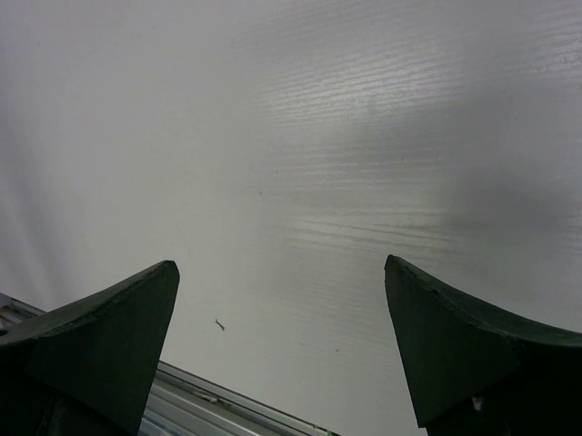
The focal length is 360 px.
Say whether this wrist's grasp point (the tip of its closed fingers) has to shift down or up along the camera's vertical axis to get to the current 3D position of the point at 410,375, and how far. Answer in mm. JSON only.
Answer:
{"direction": "down", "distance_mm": 32}

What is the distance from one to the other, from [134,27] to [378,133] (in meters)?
0.21

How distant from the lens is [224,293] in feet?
0.99

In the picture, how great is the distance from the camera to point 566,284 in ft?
0.53

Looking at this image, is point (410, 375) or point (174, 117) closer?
point (410, 375)

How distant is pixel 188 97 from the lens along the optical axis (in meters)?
0.26

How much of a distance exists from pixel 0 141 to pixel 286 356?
18.74 inches

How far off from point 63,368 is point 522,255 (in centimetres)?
18.4

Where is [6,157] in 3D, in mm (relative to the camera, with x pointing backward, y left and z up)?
(-474, 382, 84)

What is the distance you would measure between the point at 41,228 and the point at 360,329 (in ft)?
1.50

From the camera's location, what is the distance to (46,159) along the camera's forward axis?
0.41 meters

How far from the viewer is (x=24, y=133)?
0.43 m

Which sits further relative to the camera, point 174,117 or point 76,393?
point 174,117

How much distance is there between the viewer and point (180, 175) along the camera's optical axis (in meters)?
0.29

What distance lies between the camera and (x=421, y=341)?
107mm

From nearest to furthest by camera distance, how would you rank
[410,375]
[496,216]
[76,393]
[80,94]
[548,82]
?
[76,393] < [410,375] < [548,82] < [496,216] < [80,94]

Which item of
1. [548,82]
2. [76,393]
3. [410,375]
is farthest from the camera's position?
[548,82]

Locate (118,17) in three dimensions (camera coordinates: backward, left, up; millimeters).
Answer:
(-277, 136, 158)

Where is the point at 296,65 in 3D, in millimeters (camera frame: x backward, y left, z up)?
(-206, -2, 89)

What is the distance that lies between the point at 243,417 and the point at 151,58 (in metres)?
0.33

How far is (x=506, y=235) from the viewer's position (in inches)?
6.71

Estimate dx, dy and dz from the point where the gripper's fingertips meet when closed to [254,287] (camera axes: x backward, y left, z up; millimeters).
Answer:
(-129, 25, -33)

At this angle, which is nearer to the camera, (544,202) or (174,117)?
(544,202)

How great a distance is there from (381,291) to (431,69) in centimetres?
12.5

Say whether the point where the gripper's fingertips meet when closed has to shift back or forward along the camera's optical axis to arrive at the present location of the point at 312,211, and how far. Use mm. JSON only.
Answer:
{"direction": "forward", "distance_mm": 79}

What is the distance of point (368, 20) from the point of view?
177mm

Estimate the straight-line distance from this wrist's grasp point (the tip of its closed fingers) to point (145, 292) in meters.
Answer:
0.05
